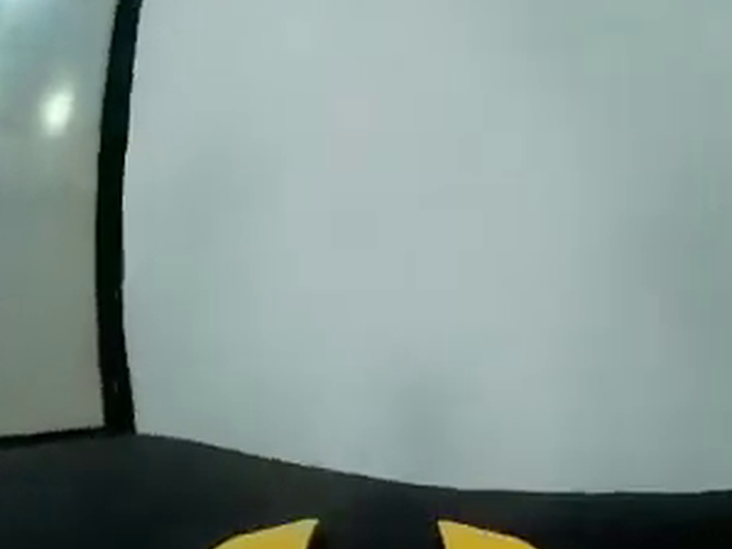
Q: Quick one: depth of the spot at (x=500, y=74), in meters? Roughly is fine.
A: 0.48
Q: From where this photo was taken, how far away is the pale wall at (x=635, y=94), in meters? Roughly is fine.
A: 0.40
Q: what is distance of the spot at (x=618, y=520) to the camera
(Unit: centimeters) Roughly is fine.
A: 33
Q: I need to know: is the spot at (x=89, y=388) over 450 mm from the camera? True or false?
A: true
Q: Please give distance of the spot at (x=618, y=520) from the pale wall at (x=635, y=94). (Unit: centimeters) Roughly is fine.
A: 36
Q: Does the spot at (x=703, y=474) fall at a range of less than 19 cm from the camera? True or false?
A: false
